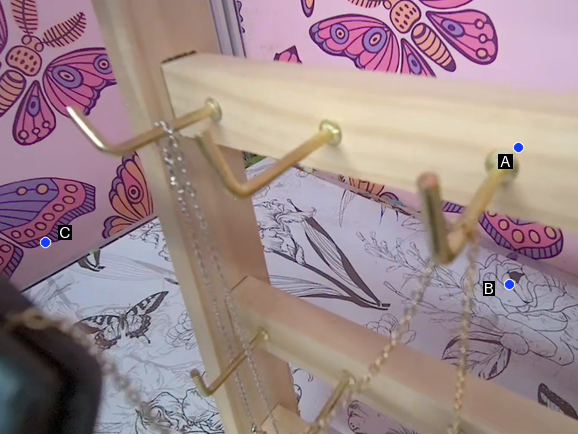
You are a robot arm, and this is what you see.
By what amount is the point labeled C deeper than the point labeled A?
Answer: 52 centimetres
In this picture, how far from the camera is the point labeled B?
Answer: 39 centimetres
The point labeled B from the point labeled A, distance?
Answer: 37 centimetres
